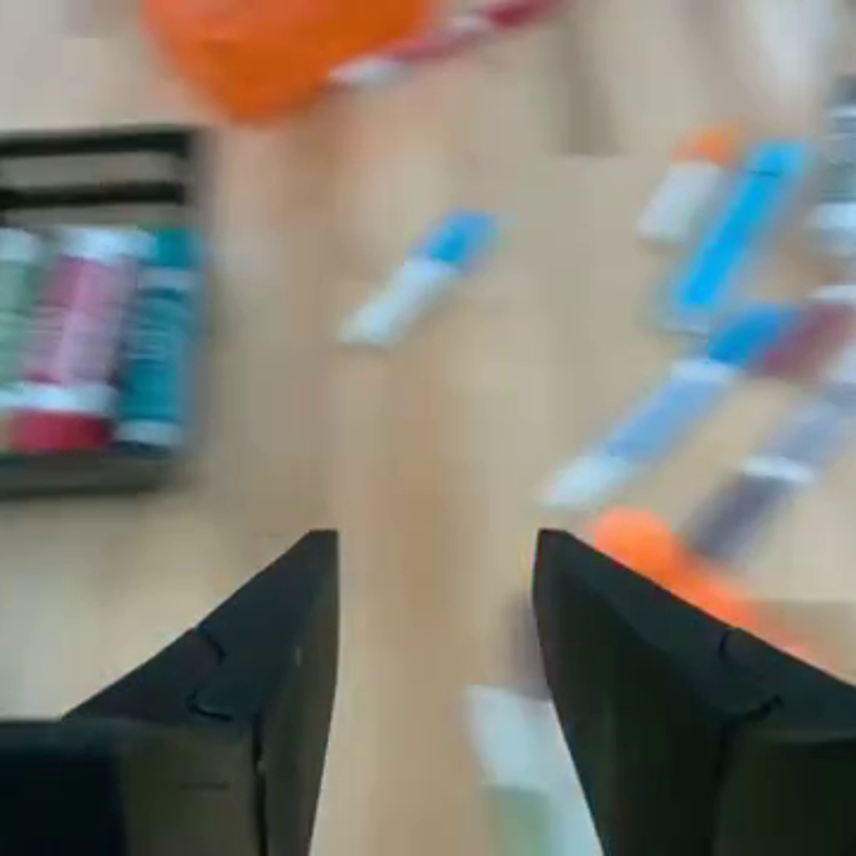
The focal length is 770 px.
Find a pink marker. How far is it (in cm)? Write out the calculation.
Location: (63, 417)
Endpoints: (34, 332), (118, 349)
Size in the image = √((118 − 34)² + (349 − 332)²) = 86 px
Real size ≈ 3.3 cm
Depth = focal length × real size / size in the image = 770 × 3.3 / 86 = 29.5 cm
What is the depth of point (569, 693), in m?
0.092
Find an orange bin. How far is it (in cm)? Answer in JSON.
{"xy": [257, 51], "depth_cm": 35.8}
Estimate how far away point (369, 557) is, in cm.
26.9
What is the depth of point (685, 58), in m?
0.412
